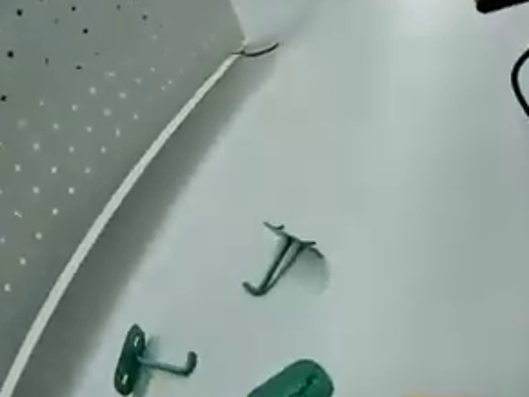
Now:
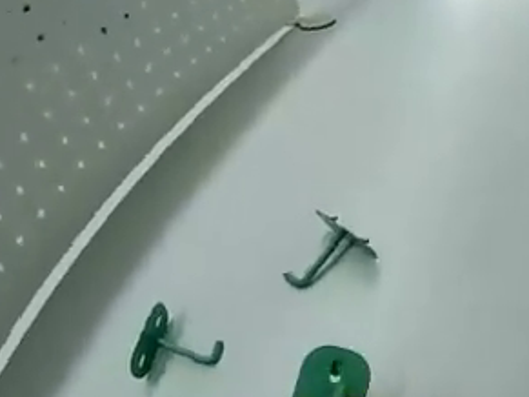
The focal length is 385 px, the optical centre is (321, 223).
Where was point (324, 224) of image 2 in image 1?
[273, 234]
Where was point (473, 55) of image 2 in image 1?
[411, 55]
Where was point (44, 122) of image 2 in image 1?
[15, 175]
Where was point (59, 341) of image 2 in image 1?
[53, 375]
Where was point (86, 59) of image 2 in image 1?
[47, 112]
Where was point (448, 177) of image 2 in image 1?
[389, 175]
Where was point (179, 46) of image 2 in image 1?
[132, 89]
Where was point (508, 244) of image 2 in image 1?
[451, 228]
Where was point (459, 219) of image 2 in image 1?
[401, 212]
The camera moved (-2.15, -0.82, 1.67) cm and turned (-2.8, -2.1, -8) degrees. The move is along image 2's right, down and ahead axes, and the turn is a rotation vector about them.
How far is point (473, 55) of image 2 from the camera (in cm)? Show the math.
In image 1: (411, 55)
Lens distortion: too large to triangulate
Depth by eye: about 34.4 cm
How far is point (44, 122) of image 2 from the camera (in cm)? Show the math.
In image 1: (15, 175)
Lens distortion: too large to triangulate
Depth by eye: about 21.6 cm
